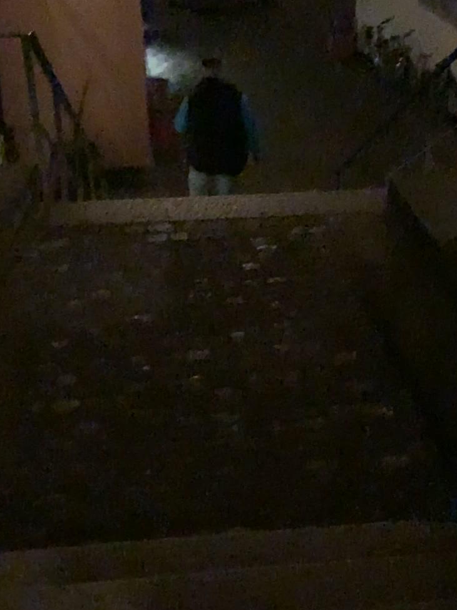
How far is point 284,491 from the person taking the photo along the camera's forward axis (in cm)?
303

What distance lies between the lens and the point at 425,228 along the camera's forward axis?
323 cm

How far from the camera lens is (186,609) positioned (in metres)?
2.11

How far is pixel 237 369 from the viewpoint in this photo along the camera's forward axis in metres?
3.66

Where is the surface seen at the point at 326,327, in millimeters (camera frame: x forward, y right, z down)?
(3895, 386, 87)

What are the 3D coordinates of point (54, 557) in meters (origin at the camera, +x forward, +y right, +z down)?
(2.52, -0.43, 0.63)

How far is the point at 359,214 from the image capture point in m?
4.94

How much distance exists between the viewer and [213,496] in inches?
120

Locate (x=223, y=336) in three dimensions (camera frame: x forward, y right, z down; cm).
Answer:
(388, -2, 12)

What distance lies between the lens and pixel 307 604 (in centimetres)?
208

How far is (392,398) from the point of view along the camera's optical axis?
136 inches

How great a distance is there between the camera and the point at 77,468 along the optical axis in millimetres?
3195
